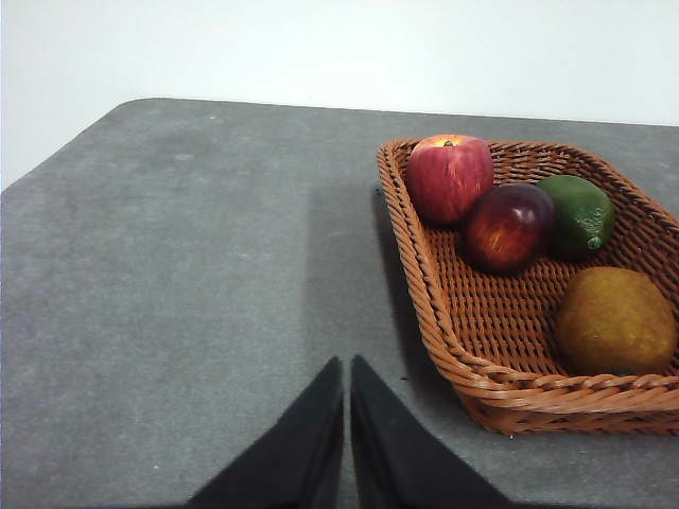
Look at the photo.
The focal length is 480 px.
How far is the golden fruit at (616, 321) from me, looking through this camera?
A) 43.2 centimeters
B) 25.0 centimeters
B) 25.0 centimeters
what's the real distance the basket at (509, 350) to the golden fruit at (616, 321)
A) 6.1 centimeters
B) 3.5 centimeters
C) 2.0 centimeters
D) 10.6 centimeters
A) 6.1 centimeters
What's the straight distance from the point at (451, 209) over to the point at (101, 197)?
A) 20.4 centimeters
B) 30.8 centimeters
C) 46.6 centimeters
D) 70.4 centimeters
B) 30.8 centimeters
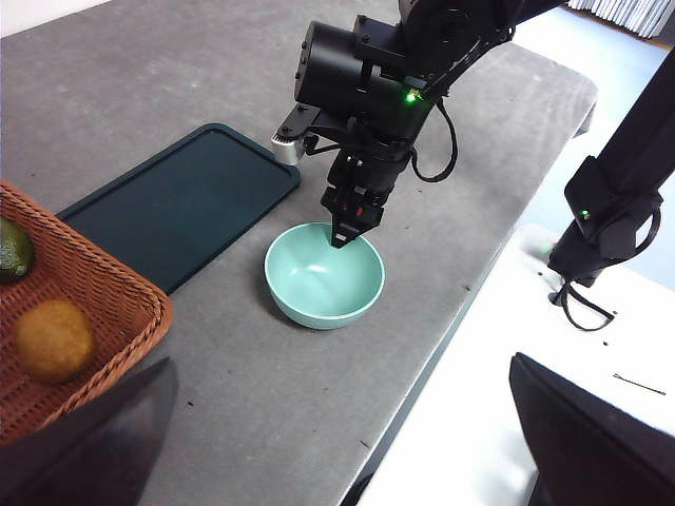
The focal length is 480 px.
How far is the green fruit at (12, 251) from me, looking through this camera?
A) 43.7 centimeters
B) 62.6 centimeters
A) 43.7 centimeters
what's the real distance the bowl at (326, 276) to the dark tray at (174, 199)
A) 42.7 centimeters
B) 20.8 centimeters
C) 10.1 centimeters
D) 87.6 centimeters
B) 20.8 centimeters
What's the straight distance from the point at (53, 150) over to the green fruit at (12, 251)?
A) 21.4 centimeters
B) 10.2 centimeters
A) 21.4 centimeters
